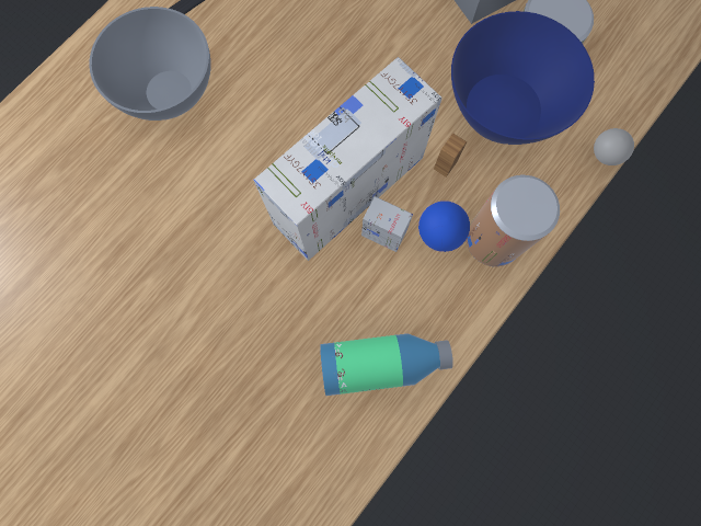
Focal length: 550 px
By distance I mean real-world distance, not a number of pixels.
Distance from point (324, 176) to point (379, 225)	0.096 m
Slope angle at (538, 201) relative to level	0°
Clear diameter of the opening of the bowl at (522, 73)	0.154 m
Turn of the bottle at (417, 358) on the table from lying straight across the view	7°
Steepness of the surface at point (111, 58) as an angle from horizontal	68°
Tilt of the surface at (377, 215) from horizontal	0°
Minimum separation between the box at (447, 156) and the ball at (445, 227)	0.042 m
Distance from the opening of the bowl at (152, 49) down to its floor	0.068 m
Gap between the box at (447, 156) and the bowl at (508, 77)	0.019 m
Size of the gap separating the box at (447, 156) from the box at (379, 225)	0.083 m
